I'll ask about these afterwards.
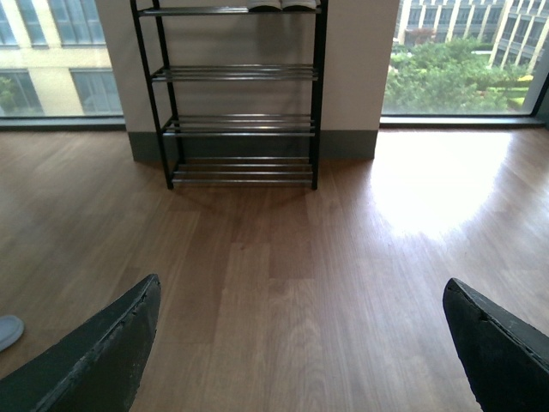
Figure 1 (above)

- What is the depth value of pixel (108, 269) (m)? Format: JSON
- {"value_m": 0.824}
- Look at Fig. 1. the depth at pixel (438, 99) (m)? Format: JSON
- {"value_m": 1.640}
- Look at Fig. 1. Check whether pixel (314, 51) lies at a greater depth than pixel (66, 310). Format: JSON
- {"value": true}
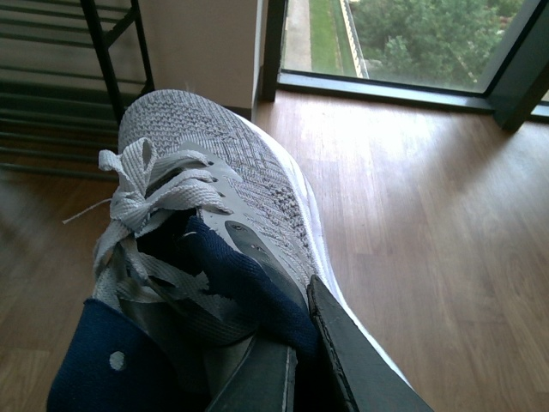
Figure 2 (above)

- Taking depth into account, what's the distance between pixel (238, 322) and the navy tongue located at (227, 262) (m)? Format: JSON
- {"value_m": 0.021}
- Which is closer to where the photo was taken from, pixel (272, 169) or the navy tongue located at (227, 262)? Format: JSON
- {"value": "navy tongue located at (227, 262)"}
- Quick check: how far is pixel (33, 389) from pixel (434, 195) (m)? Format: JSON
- {"value_m": 0.995}
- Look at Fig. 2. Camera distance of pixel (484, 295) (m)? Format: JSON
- {"value_m": 0.746}
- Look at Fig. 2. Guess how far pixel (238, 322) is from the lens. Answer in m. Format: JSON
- {"value_m": 0.091}
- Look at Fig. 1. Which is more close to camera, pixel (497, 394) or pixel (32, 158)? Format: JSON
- {"value": "pixel (497, 394)"}
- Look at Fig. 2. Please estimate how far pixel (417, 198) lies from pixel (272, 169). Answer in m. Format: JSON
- {"value_m": 0.877}
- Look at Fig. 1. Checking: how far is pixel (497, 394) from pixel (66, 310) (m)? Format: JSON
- {"value_m": 0.826}
